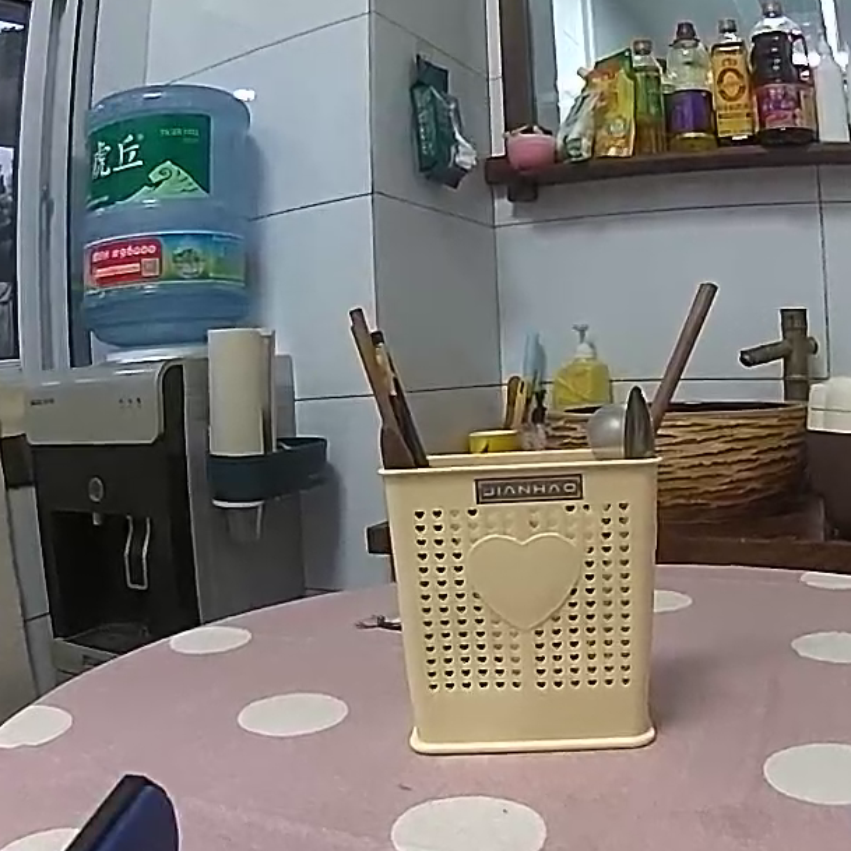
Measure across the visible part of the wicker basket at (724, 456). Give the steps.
True size ≈ 14.0 cm
Edges: (732, 403), (732, 513)
Size in the image = 513 − 403 = 110 px
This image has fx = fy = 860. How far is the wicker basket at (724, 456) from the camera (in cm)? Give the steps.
Depth = focal length × true size / size in the image = 860 × 14.0 / 110 = 109.5 cm
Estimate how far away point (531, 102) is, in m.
1.449
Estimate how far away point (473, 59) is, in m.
1.416
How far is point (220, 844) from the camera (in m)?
0.363
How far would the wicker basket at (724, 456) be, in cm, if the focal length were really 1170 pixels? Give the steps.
Depth = focal length × true size / size in the image = 1170 × 14.0 / 110 = 148.9 cm
